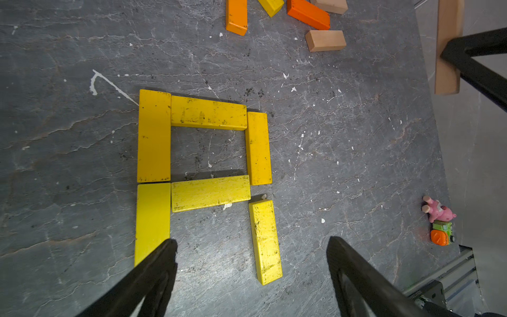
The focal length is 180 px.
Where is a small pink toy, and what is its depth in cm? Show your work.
Pixel: (439, 211)
Opposite edges: (429, 221), (441, 204)
Size in pixels = sqrt((441 - 429)**2 + (221 - 204)**2) = 21 px
Physical size ~ 4.5 cm
Distance from the camera = focal length * physical size / size in pixels = 180 * 4.5 / 21 = 38.6 cm
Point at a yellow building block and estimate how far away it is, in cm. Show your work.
Pixel: (214, 192)
Opposite edges: (172, 197), (249, 189)
Size in pixels = sqrt((249 - 172)**2 + (197 - 189)**2) = 77 px
Physical size ~ 8.8 cm
Distance from the camera = focal length * physical size / size in pixels = 180 * 8.8 / 77 = 20.6 cm
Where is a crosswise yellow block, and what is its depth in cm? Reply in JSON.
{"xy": [154, 194], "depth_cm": 17.6}
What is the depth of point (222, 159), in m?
0.23
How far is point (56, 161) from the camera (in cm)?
16.0
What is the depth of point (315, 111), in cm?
30.6
